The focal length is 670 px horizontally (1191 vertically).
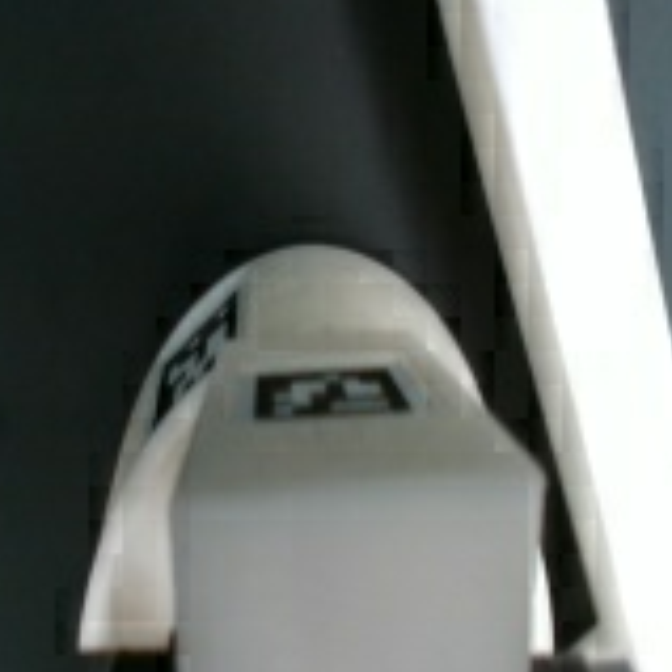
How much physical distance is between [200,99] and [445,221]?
59 mm

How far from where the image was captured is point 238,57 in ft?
0.472

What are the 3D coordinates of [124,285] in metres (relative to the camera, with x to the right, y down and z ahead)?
(-0.048, -0.007, 0.151)

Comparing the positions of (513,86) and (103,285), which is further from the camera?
(103,285)

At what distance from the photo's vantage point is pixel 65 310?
5.90 inches

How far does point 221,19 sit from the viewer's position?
0.465 ft

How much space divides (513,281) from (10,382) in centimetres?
11.7

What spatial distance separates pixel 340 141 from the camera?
15.1cm

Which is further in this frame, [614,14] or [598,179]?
[614,14]

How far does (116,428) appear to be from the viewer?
0.517 feet

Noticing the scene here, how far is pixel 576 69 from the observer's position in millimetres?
123

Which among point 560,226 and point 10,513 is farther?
point 10,513

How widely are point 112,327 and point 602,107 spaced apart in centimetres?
10.6

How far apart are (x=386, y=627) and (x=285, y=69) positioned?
9.1 centimetres

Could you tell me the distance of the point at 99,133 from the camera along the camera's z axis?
14.3 centimetres

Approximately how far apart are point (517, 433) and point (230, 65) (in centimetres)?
8.8

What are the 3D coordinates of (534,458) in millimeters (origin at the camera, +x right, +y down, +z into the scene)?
(51, 18, 175)

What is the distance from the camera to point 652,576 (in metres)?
0.150

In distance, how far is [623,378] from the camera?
0.454 ft

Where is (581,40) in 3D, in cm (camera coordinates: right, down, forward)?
(4.3, -3.0, 12.2)
